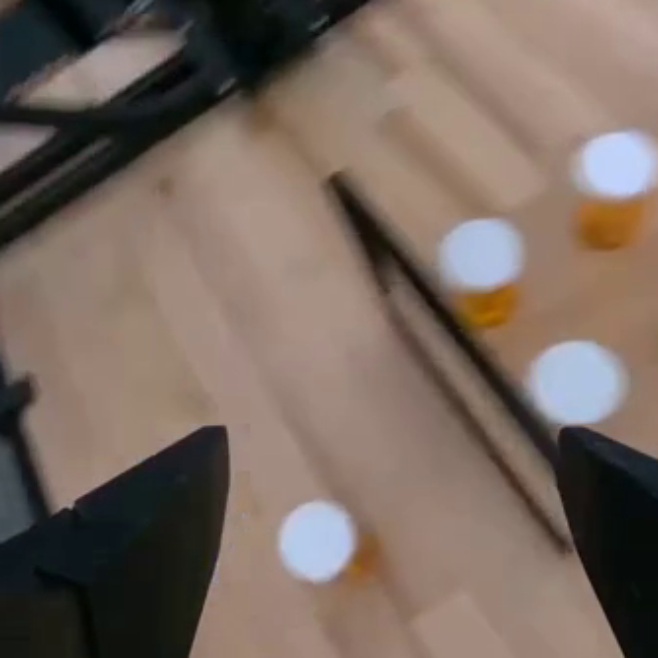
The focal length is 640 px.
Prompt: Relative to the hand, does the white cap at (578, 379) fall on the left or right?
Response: right

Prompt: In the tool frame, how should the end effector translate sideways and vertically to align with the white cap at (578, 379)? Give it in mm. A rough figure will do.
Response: right 110mm / down 77mm

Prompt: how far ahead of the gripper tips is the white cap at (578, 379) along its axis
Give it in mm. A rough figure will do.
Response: 202mm

